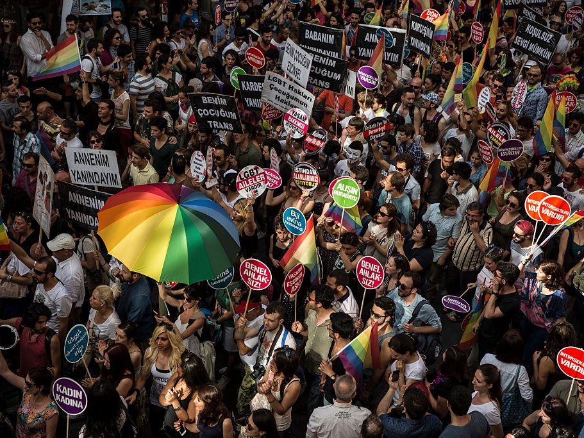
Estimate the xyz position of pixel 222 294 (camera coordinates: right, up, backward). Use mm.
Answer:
(-737, -806, -7590)

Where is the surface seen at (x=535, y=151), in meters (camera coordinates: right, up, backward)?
(3.61, 1.00, -10.59)

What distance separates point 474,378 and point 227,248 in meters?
2.53

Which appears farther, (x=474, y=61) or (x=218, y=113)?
(x=474, y=61)

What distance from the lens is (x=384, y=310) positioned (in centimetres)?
671

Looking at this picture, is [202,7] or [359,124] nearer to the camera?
[359,124]

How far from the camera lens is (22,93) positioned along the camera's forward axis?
1107 cm

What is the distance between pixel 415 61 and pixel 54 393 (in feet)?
36.4

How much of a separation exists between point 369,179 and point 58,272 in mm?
5142

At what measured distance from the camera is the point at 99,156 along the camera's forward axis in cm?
822

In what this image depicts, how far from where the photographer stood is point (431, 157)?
10.4 meters

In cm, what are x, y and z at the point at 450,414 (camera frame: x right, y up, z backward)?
(137, -169, -617)

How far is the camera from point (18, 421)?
19.8 ft

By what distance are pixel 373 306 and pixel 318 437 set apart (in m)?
1.50

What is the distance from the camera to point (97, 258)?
8.03 meters

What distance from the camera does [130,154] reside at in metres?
9.88

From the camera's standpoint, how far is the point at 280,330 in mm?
6710

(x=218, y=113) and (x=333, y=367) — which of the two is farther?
(x=218, y=113)

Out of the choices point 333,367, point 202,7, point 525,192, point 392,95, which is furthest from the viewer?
point 202,7

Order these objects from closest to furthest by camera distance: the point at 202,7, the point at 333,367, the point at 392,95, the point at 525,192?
the point at 333,367
the point at 525,192
the point at 392,95
the point at 202,7

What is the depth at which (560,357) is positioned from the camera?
6.17 m

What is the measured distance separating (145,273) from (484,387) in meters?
3.12

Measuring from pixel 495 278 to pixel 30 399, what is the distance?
461cm
